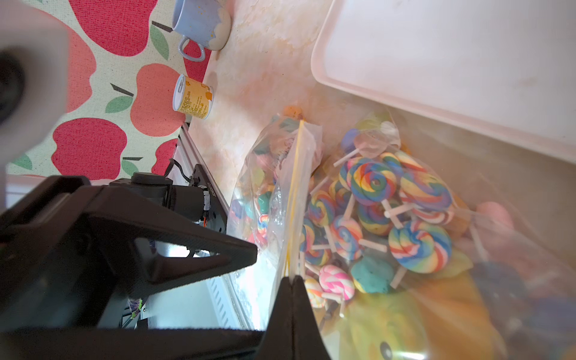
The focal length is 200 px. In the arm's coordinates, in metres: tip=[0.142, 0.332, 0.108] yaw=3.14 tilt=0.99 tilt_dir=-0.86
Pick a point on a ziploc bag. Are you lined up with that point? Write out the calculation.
Ziploc bag: pixel (441, 286)
Going straight down, the gripper lands at: (290, 289)
Error right in the image ≈ 0.049 m
Error up in the image ≈ 0.000 m
Image right, in the arm's axes = (cos(yaw), sin(yaw)) = (cos(3.14), sin(3.14)) = (-1.000, 0.002)
Image up, in the arm's axes = (-sin(yaw), cos(yaw)) = (-0.002, -1.000)
Move = error right * image right + error up * image up = 0.049 * (-1.000, 0.002) + 0.000 * (-0.002, -1.000) = (-0.049, 0.000) m
New position = tip + move = (0.142, 0.332) + (-0.049, 0.000) = (0.093, 0.332) m
Distance to move = sqrt((-0.049)^2 + 0.000^2) = 0.049 m
Lined up (within 0.02 m)? 0.049 >= 0.02, so no
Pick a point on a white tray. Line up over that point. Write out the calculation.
White tray: pixel (472, 64)
Going straight down, the gripper lands at: (290, 289)
Error right in the image ≈ 0.077 m
Error up in the image ≈ 0.124 m
Image right, in the arm's axes = (cos(yaw), sin(yaw)) = (cos(3.14), sin(3.14)) = (-1.000, 0.002)
Image up, in the arm's axes = (-sin(yaw), cos(yaw)) = (-0.002, -1.000)
Move = error right * image right + error up * image up = 0.077 * (-1.000, 0.002) + 0.124 * (-0.002, -1.000) = (-0.077, -0.124) m
New position = tip + move = (0.142, 0.332) + (-0.077, -0.124) = (0.065, 0.208) m
Distance to move = sqrt((-0.077)^2 + (-0.124)^2) = 0.146 m
Lined up before moving (within 0.02 m)? 0.146 >= 0.02, so no
